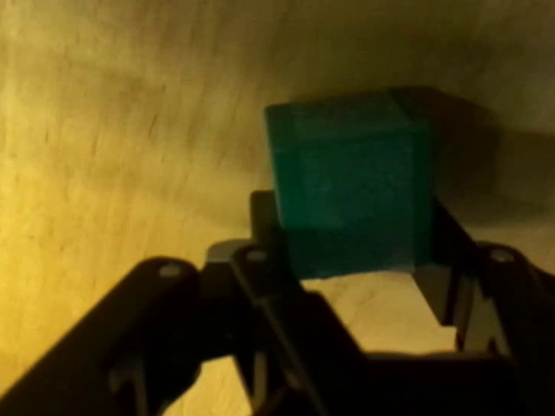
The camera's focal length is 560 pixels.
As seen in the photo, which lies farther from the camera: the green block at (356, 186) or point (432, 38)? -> point (432, 38)
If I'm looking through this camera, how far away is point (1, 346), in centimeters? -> 25
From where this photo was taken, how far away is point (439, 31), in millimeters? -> 159
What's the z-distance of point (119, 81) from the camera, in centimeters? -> 17
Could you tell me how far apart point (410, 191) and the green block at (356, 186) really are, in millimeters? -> 13
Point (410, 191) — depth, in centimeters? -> 14
